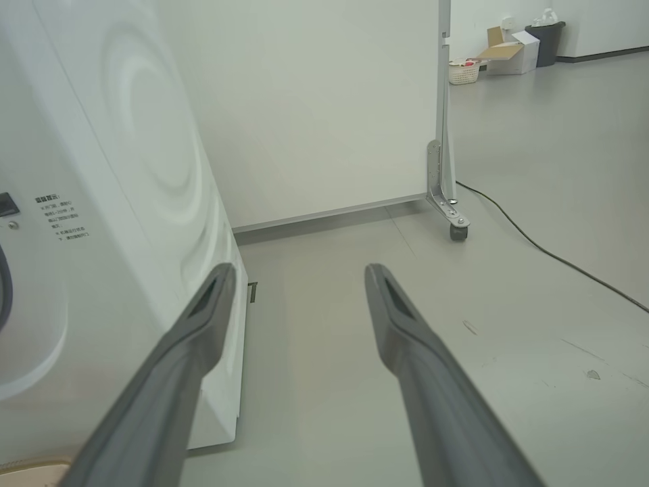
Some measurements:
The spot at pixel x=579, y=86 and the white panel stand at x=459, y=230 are 187.3 centimetres apart.
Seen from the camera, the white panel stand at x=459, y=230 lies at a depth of 90.4 centimetres.
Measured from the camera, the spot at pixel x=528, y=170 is 124.5 centimetres away.
